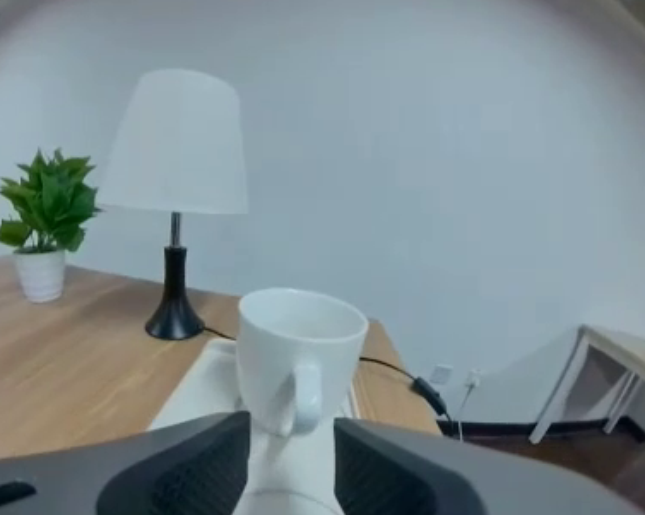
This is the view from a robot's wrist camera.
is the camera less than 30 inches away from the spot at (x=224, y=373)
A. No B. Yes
B
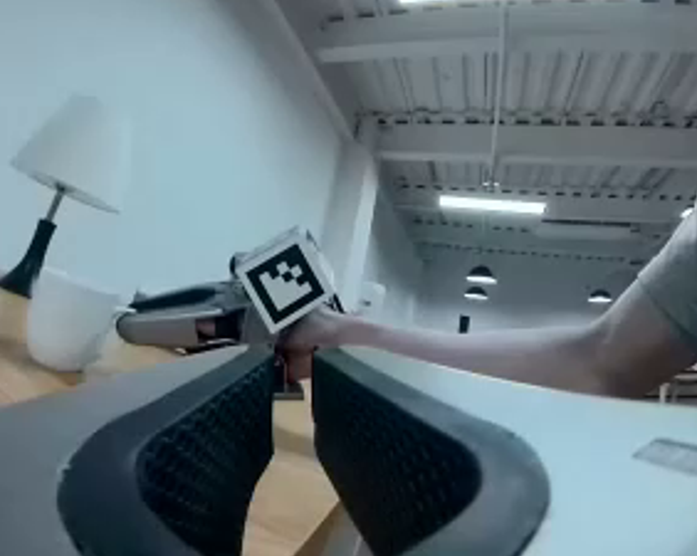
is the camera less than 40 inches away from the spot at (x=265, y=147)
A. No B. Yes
A
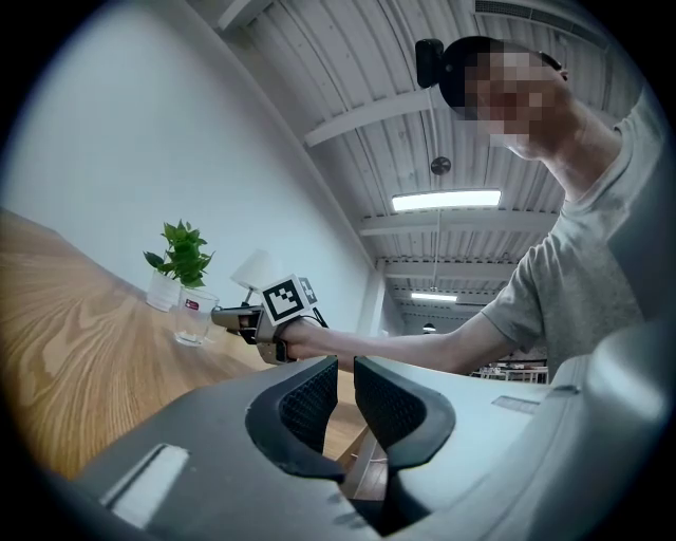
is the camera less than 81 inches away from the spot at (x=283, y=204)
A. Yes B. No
A
